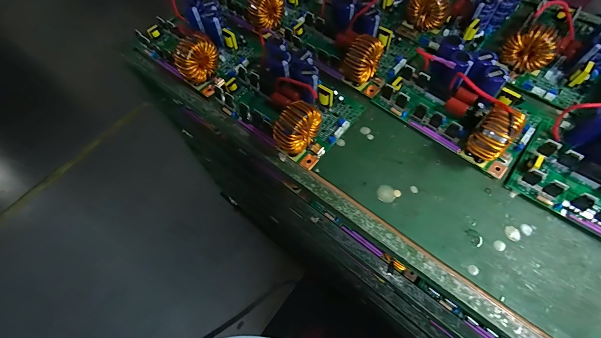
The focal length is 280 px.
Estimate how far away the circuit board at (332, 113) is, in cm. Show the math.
Opposite edges: (237, 73), (333, 145)
True size ≈ 17.2 cm
Size in the image = √((333 − 237)² + (145 − 73)²) = 120 px
Distance from the camera = focal length × true size ÷ size in the image = 280 × 17.2 ÷ 120 = 40.1 cm
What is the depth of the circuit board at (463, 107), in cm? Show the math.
Opposite edges: (382, 87), (509, 165)
True size ≈ 20.9 cm
Size in the image = √((509 − 382)² + (165 − 87)²) = 149 px
Distance from the camera = focal length × true size ÷ size in the image = 280 × 20.9 ÷ 149 = 39.3 cm
